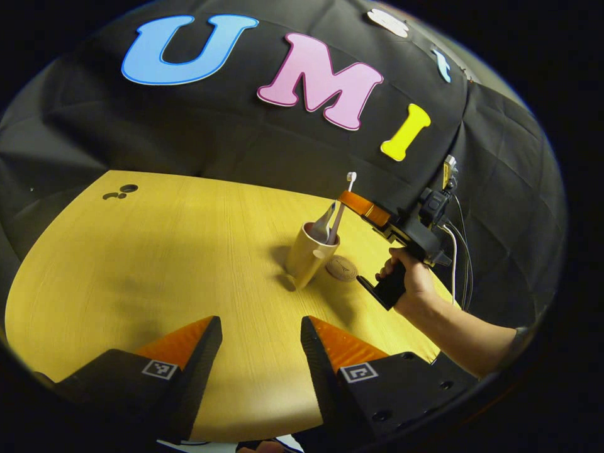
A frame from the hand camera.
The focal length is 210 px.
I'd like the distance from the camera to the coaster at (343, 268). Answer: 45.9cm.
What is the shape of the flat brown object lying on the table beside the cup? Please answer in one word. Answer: Round
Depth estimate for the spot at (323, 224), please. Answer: 35.1cm.
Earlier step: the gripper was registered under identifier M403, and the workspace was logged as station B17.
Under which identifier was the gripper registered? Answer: The gripper was registered under the identifier M403.
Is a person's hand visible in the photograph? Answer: Yes, a person's hand is visible on the right side of the photograph.
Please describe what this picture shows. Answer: The picture shows a wooden table with a cup holding upright items, a hand holding a black and orange gripping device near it, another gripper in the foreground, and a black backdrop decorated with colourful letters.
